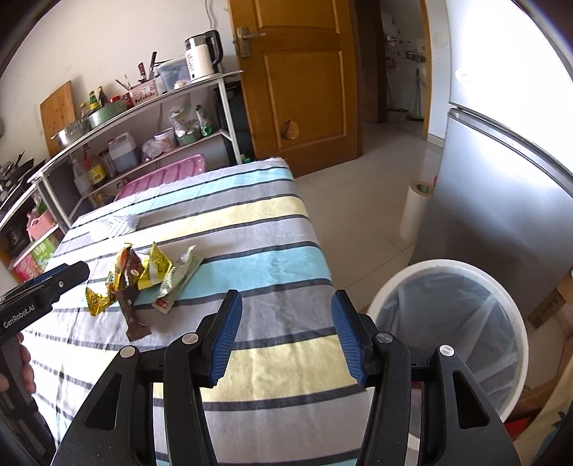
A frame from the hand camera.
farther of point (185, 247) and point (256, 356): Point (185, 247).
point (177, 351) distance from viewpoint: 66 mm.
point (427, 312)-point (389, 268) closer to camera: Point (427, 312).
